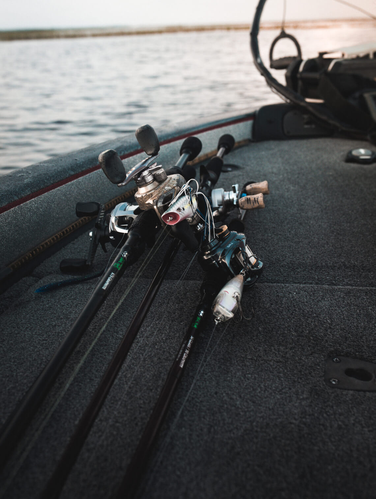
Q1. I'd like the real length of the pink and white lure at pixel column 228, row 299, please. (Unit: cm) Use a full sentence.
A1. The length of the pink and white lure at pixel column 228, row 299 is about 6.2 cm.

Q2. What distance is there between the baitcasting reel at pixel column 150, row 171 and the pink and white lure at pixel column 228, row 299? (Unit: cm) Use a full sentence.
A2. The distance of the baitcasting reel at pixel column 150, row 171 from the pink and white lure at pixel column 228, row 299 is about 18.1 cm.

Q3. would the baitcasting reel at pixel column 150, row 171 be more than 30 cm across
A3. Nope

